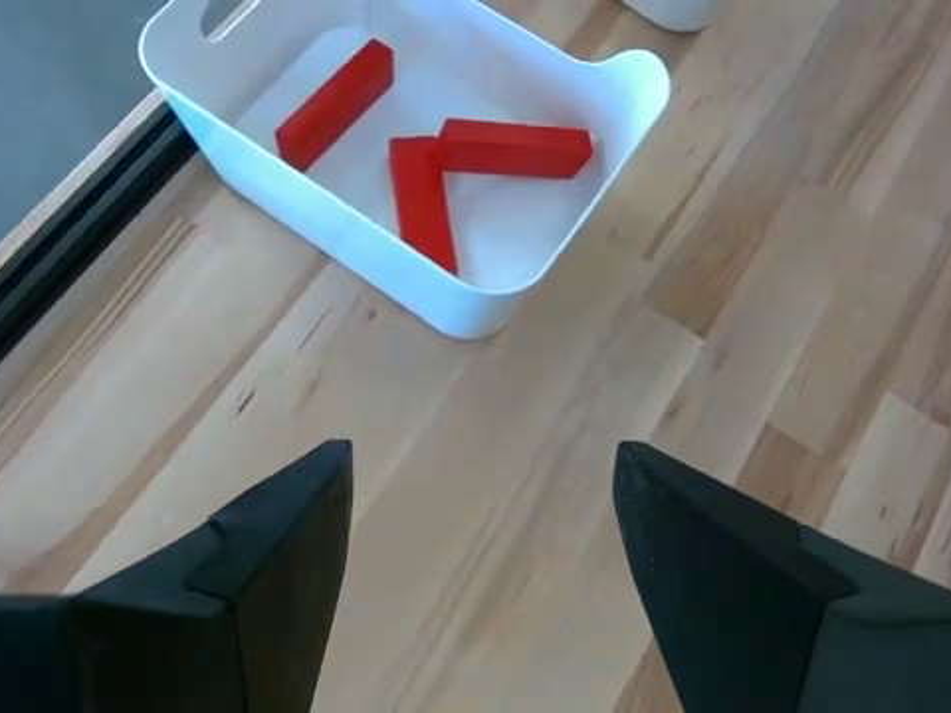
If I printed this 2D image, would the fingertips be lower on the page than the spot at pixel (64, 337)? Yes.
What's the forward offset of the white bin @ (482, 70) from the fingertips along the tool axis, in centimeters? The white bin @ (482, 70): 27.3 cm.
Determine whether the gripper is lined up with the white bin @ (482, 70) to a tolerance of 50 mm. no
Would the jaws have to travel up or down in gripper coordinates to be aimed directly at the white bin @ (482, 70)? It's up.
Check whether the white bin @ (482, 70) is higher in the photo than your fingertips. Yes.
